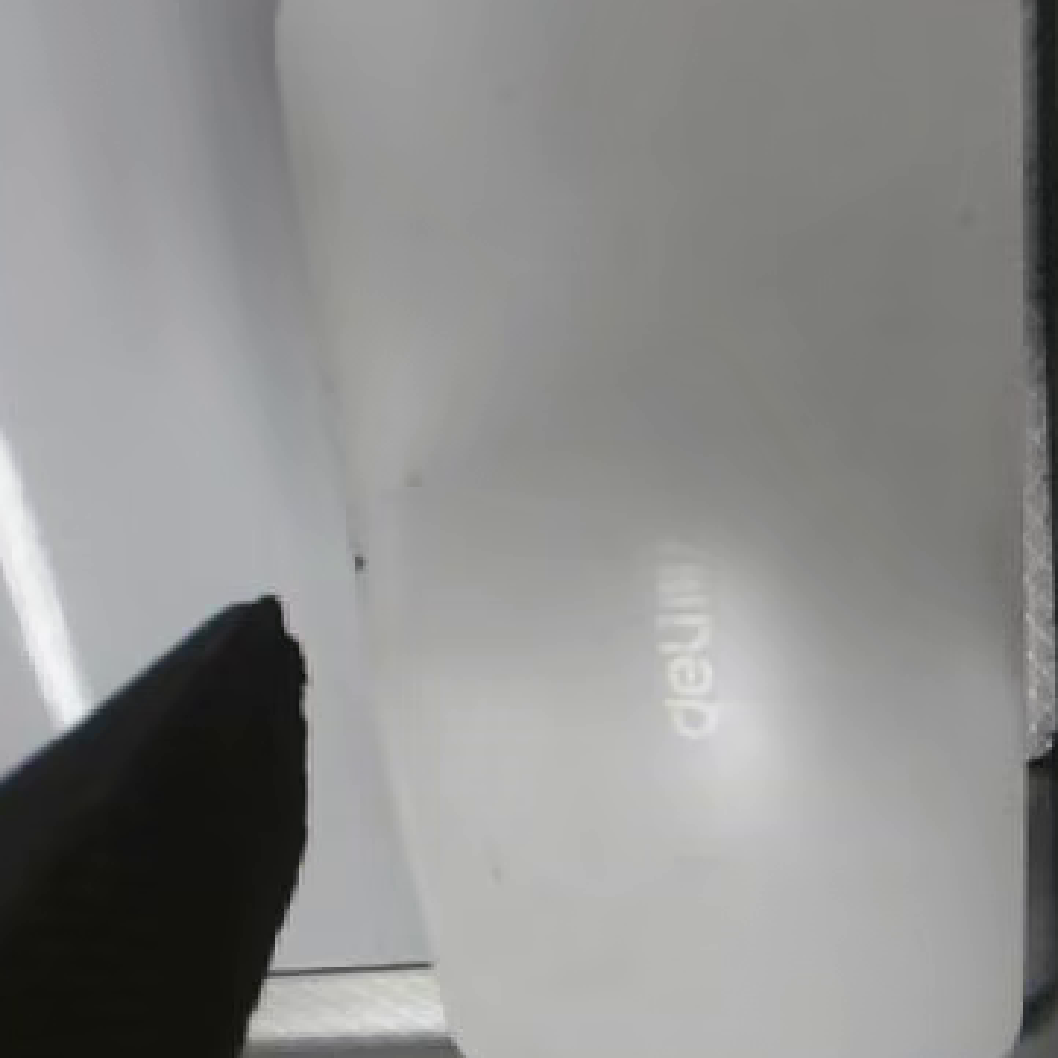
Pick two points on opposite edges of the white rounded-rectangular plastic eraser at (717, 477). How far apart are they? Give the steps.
Actual size ~ 6.3 cm
Opposite edges: (362, 505), (1014, 455)
Size in pixels = sqrt((1014 - 362)**2 + (505 - 455)**2) = 654 px
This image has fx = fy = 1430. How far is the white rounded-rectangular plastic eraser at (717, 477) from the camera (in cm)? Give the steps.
Distance from the camera = focal length * actual size / size in pixels = 1430 * 6.3 / 654 = 13.8 cm
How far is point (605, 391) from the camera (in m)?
0.135
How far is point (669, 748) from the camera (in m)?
0.147
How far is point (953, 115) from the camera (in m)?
0.129
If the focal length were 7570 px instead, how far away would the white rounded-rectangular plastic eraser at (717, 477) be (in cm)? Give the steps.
Distance from the camera = focal length * actual size / size in pixels = 7570 * 6.3 / 654 = 72.9 cm
